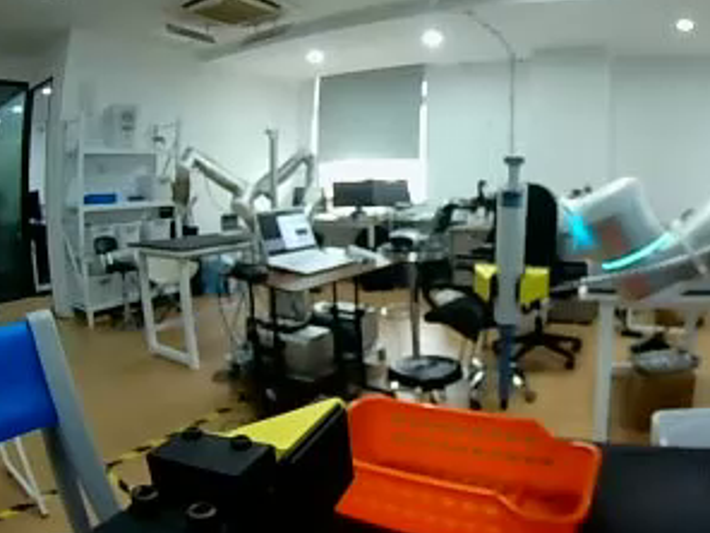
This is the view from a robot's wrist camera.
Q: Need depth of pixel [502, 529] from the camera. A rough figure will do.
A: 41 centimetres
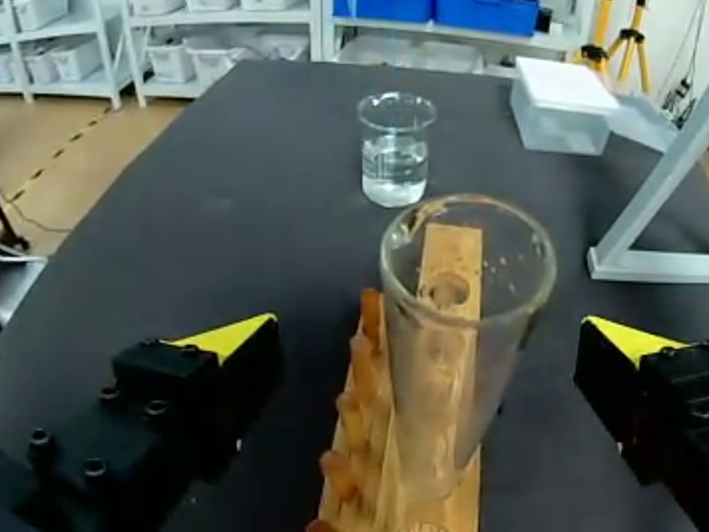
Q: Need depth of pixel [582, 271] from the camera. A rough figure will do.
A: 30 centimetres
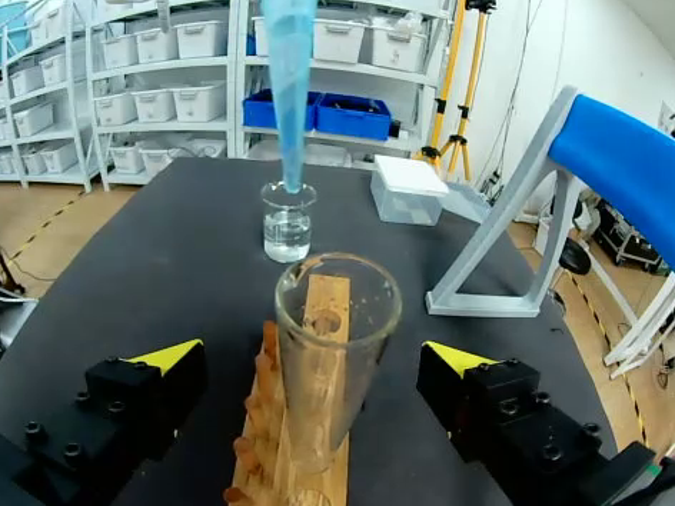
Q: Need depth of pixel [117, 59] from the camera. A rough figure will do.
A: 130 centimetres
